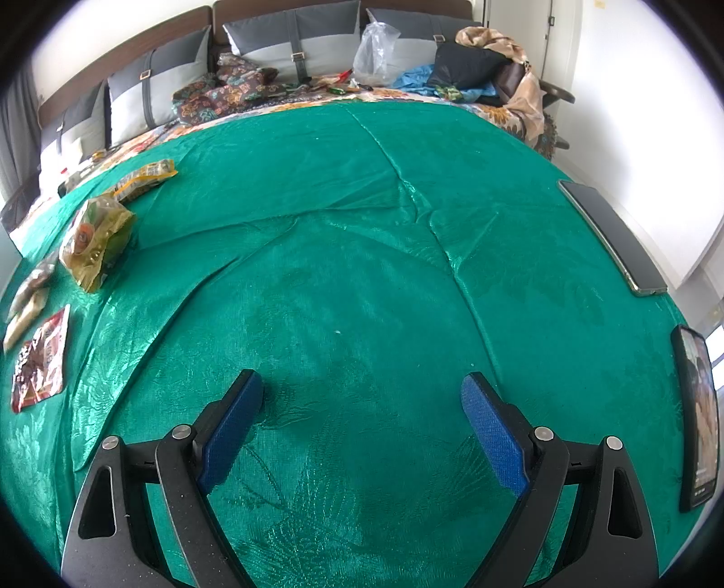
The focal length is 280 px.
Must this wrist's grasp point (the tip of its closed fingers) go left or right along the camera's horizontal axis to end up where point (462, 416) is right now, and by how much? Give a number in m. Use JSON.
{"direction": "right", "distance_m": 0.044}

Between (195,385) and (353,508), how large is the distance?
0.092m

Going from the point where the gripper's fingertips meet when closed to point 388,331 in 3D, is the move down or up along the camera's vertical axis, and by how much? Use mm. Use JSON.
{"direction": "up", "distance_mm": 21}

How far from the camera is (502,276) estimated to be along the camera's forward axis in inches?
6.18

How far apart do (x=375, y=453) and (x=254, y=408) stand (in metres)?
0.052

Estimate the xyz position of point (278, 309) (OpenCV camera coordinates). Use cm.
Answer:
(-4.2, 0.5, 14.4)

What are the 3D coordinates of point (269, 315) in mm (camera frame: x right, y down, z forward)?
(-47, 8, 141)

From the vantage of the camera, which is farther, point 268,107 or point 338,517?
point 268,107

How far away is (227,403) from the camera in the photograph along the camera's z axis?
86 millimetres

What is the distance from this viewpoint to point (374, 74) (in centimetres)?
84.8

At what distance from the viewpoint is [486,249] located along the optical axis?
0.171 m

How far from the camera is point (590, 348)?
0.123 meters

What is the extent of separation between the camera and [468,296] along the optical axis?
0.148m

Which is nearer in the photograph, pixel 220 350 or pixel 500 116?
pixel 220 350

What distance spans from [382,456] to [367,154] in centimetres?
26.5

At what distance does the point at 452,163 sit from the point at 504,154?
102 millimetres

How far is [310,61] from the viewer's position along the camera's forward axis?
2.635ft

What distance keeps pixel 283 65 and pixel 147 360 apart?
1.186 m

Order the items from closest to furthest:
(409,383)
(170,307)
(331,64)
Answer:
(409,383) → (170,307) → (331,64)

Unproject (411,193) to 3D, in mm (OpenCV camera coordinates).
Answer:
(41, -85, 211)

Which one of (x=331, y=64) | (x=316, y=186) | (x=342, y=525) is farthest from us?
(x=331, y=64)

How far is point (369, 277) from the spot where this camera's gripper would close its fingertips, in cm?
5.6

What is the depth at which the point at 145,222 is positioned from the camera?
205 mm

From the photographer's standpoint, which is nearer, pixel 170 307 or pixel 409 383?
pixel 409 383

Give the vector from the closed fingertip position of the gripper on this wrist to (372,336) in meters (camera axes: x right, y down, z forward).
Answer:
(0.005, -0.019, 0.004)

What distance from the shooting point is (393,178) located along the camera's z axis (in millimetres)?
226

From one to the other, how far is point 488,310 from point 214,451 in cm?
14.2
